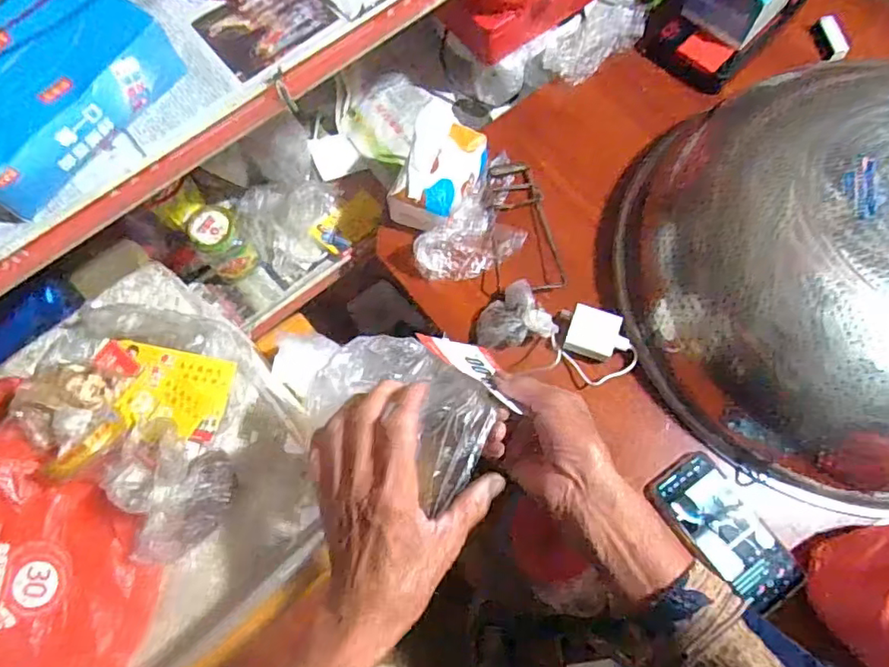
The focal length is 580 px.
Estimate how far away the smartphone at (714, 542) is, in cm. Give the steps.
Edge pixels: (667, 467), (783, 601)
Actual size across the view: about 19.2 cm
Apparent size = sqrt((783 - 667)^2 + (601 - 467)^2) = 177 px
Distance from the camera = focal length * actual size / apparent size = 580 * 19.2 / 177 = 62.9 cm
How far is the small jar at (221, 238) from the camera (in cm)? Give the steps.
Edge pixels: (199, 208), (244, 277)
Actual size across the view: about 11.1 cm
Apparent size = sqrt((244 - 199)^2 + (277 - 208)^2) = 82 px
Distance from the camera = focal length * actual size / apparent size = 580 * 11.1 / 82 = 78.5 cm
